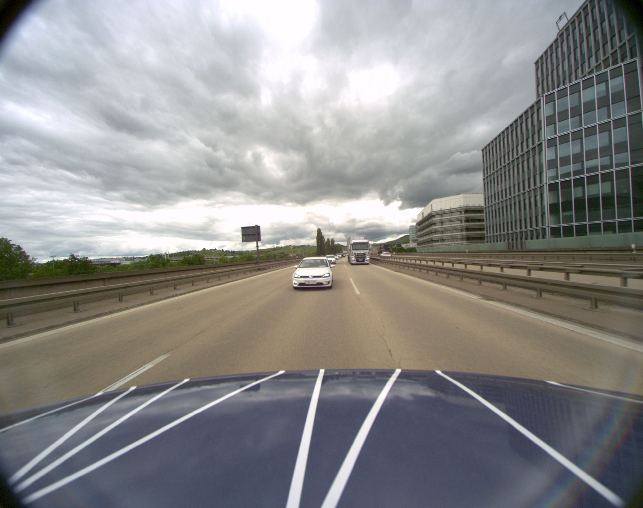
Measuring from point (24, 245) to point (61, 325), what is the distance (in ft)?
306

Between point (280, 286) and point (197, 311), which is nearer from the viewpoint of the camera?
point (197, 311)

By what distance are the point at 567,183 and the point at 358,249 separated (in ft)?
144

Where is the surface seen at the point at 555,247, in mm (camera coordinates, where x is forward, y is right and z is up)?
(22019, 22671, 871)

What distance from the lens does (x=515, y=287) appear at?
6.72 metres

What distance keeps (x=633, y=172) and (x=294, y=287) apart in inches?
2335

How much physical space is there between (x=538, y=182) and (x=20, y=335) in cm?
6667

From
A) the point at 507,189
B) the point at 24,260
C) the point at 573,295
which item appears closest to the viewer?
the point at 573,295

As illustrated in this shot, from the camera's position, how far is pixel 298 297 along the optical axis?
896 centimetres

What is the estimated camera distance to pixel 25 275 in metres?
59.3

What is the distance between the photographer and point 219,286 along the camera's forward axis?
1276cm

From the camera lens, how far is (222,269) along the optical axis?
16.8 metres

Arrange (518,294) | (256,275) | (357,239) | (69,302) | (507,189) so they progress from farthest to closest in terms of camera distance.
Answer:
1. (507,189)
2. (357,239)
3. (256,275)
4. (518,294)
5. (69,302)

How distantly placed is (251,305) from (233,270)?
8.69 m

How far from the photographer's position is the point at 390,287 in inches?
434

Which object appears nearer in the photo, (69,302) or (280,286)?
(69,302)

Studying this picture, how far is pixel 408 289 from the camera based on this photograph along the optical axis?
10.2 meters

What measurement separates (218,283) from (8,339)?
883cm

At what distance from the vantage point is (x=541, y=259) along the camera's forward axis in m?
23.5

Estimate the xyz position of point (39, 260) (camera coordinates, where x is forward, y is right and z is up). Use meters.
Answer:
(64.34, -80.62, -1.05)

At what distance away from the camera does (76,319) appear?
20.6 ft

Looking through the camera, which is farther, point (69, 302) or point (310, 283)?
point (310, 283)

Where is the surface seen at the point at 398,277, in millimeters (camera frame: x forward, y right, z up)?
(14545, 4860, -1372)
